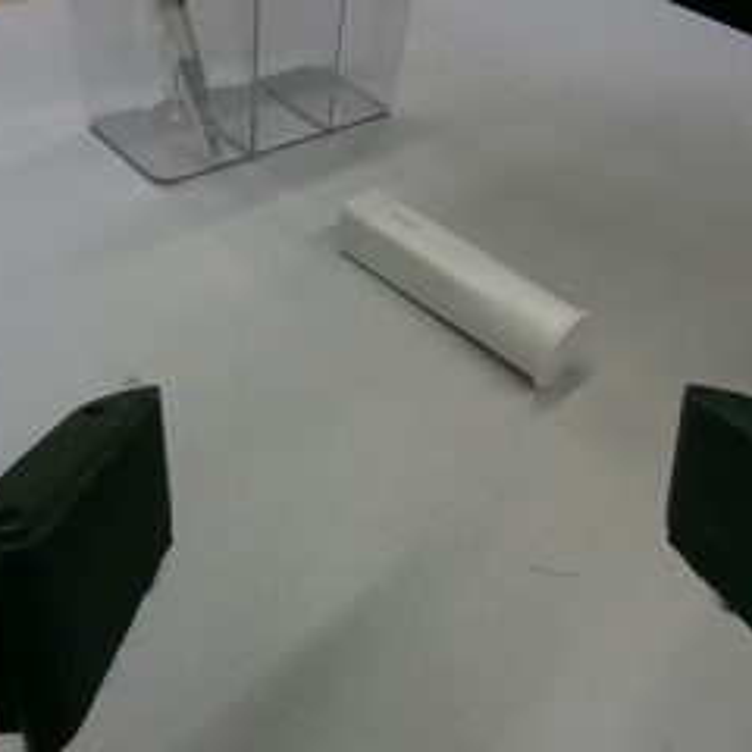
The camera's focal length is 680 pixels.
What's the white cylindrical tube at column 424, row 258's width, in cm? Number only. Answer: 2.5
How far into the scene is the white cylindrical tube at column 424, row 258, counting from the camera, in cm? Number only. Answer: 21.6
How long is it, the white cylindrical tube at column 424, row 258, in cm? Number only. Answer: 8.9
